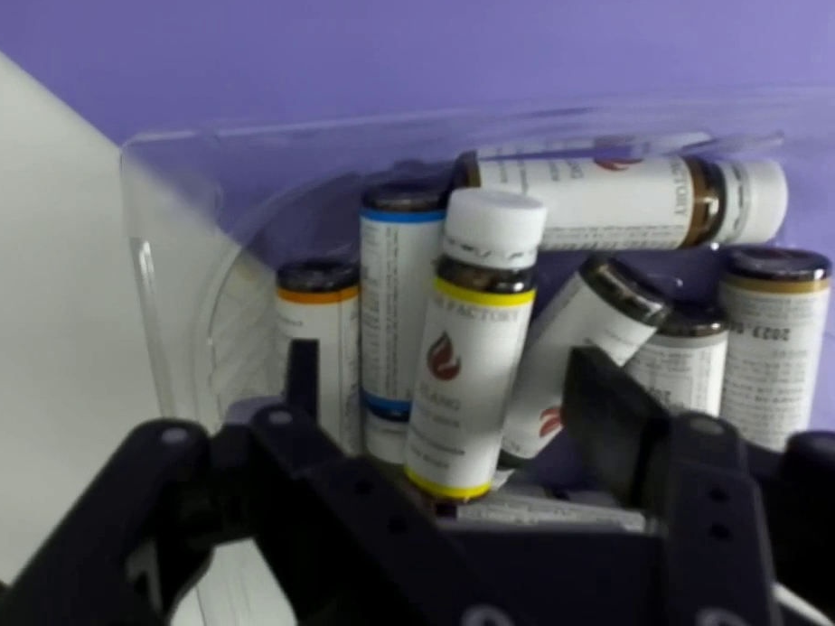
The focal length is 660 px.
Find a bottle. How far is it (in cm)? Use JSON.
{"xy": [480, 303], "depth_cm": 14.7}
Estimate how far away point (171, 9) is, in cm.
17.8
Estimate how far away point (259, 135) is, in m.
0.19
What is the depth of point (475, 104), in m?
0.18
